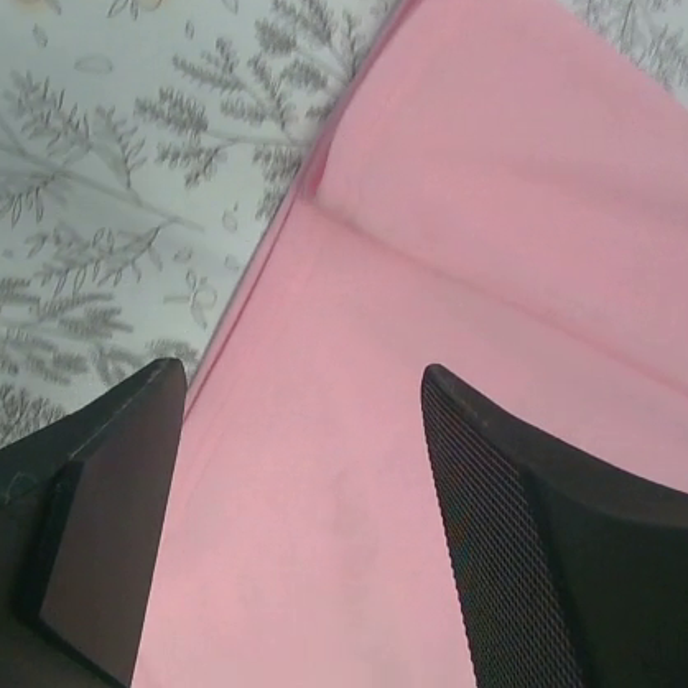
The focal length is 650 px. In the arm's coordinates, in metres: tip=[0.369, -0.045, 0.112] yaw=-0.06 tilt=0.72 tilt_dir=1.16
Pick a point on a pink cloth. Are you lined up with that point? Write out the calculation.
Pink cloth: at (516, 218)
Going straight down, the gripper lands at: (225, 294)
Gap right in the picture ~ 0.120 m
Gap up in the picture ~ 0.026 m
Picture right, in the arm's axes = (cos(yaw), sin(yaw)) = (cos(-0.06), sin(-0.06)) = (0.998, -0.060)
Picture up, in the arm's axes = (-sin(yaw), cos(yaw)) = (0.060, 0.998)
Move = gap right * picture right + gap up * picture up = 0.120 * (0.998, -0.060) + 0.026 * (0.060, 0.998) = (0.121, 0.019) m
Goal = tip + move = (0.369, -0.045) + (0.121, 0.019) = (0.490, -0.026) m
Length of the move = sqrt(0.121**2 + 0.019**2) = 0.122 m
Lined up (within 0.02 m)? 0.122 >= 0.02, so no
